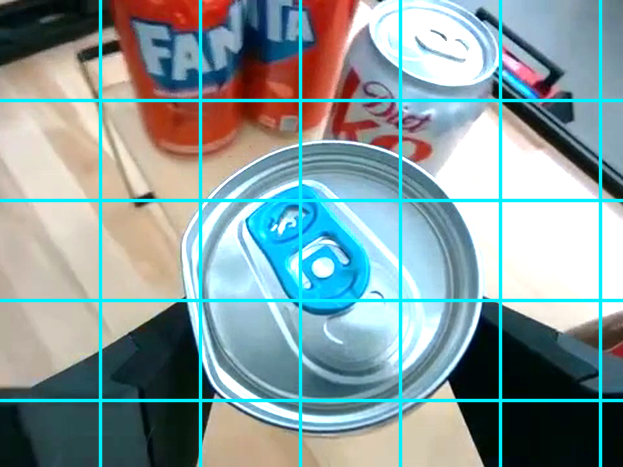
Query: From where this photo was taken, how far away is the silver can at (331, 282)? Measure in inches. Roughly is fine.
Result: 3 in.
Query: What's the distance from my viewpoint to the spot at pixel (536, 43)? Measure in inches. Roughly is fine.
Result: 82 in.
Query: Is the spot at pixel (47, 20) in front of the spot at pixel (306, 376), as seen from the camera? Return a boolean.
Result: False
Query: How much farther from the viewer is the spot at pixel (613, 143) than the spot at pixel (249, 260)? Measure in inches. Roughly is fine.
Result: 68 in.
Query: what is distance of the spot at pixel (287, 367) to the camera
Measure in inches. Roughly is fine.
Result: 3 in.
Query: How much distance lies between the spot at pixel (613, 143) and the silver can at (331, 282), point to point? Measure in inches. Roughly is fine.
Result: 86 in.
